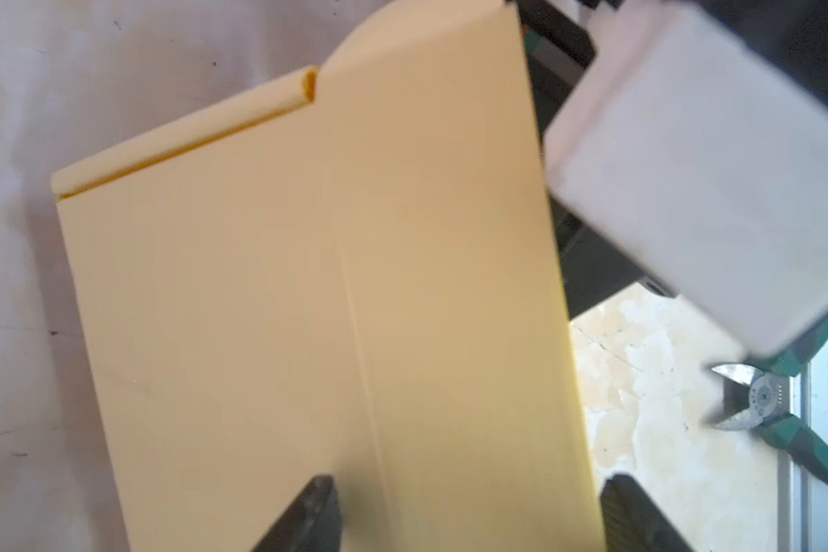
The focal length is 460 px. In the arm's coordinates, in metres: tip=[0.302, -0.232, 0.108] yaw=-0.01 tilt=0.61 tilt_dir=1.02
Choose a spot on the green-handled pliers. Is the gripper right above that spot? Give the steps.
Green-handled pliers: at (766, 416)
Going straight down, the gripper lands at: (469, 507)
Error right in the picture ≈ 0.212 m
Error up in the picture ≈ -0.035 m (as if seen from straight overhead; perspective puts the point's pixel above the landing spot)
Picture right, in the arm's axes = (cos(yaw), sin(yaw)) = (cos(-0.01), sin(-0.01)) = (1.000, -0.010)
Picture up, in the arm's axes = (-sin(yaw), cos(yaw)) = (0.010, 1.000)
Move = error right × picture right + error up × picture up = 0.212 × (1.000, -0.010) + (-0.035) × (0.010, 1.000) = (0.212, -0.037) m
New position = tip + move = (0.302, -0.232) + (0.212, -0.037) = (0.514, -0.269) m
Distance to move = √(0.212² + (-0.037)²) = 0.215 m
Lined up (within 0.02 m)? 0.215 ≥ 0.02, so no
